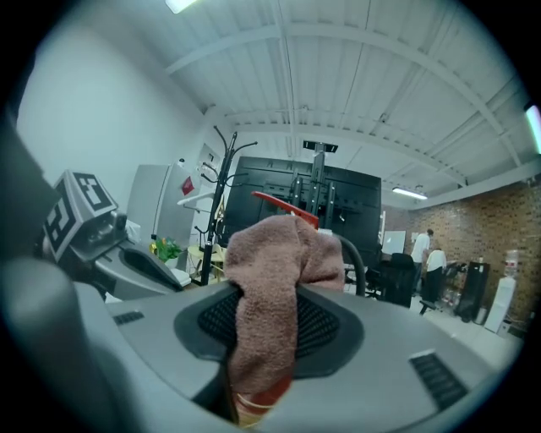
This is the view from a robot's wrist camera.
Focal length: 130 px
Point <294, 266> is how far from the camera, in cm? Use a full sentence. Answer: Point <294, 266> appears at a camera distance of 9.3 cm.
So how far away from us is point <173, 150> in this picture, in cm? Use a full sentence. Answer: From the lens, point <173, 150> is about 132.9 cm away.
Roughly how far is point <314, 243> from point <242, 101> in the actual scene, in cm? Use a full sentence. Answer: The 3D distance between point <314, 243> and point <242, 101> comes to 241.1 cm.
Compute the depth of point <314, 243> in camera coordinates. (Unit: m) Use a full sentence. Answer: The z-distance from the camera to point <314, 243> is 0.100 m.
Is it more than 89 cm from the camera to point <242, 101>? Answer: Yes.
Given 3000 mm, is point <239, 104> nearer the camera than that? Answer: Yes.
